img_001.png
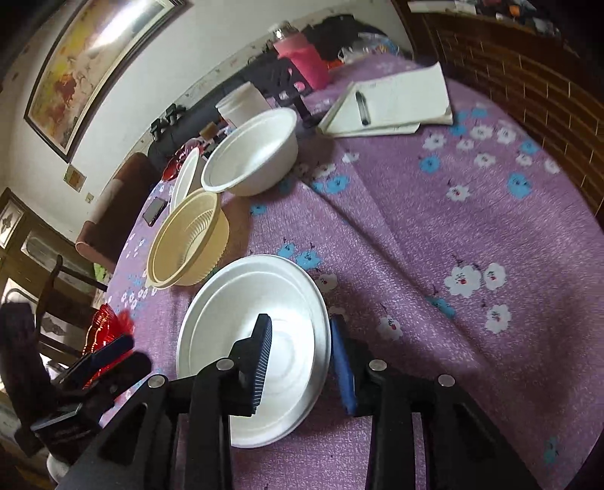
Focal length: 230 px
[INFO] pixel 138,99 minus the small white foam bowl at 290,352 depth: 99 cm
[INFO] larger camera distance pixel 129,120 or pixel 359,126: Pixel 129,120
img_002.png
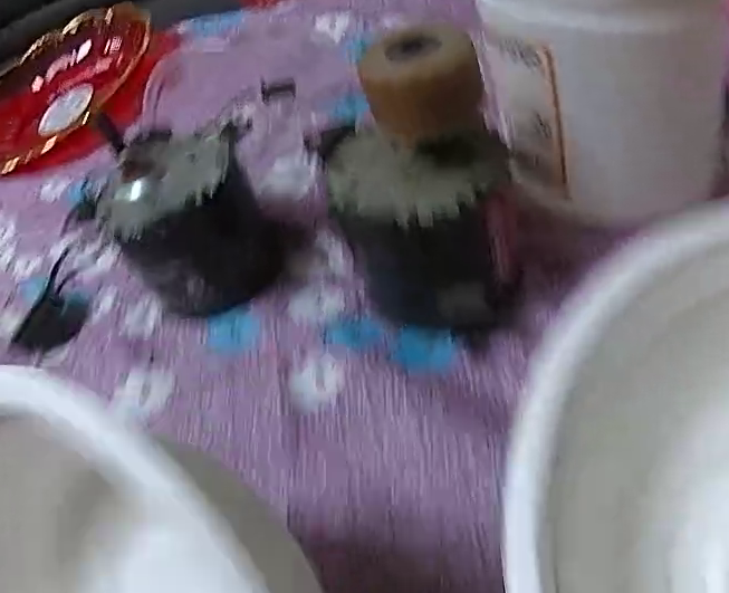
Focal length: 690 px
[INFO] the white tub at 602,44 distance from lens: 19 cm
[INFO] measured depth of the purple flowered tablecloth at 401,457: 20 cm
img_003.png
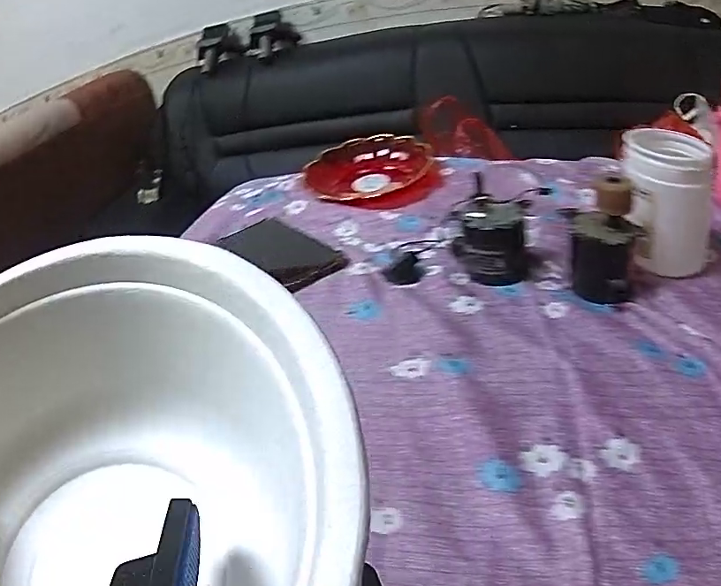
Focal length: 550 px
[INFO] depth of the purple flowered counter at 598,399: 32 cm
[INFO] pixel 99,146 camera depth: 150 cm
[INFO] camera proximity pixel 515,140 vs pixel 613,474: Pixel 613,474
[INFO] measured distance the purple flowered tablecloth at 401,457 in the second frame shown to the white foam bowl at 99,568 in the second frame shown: 9 cm
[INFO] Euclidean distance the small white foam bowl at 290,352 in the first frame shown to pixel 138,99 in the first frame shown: 205 cm
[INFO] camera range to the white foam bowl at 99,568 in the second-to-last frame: 15 cm
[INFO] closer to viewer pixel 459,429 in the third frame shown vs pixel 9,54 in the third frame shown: Pixel 459,429 in the third frame shown
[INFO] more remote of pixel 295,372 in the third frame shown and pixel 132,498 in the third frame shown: Pixel 132,498 in the third frame shown
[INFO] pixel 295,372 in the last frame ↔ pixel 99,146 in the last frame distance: 168 cm
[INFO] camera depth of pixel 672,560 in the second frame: 15 cm
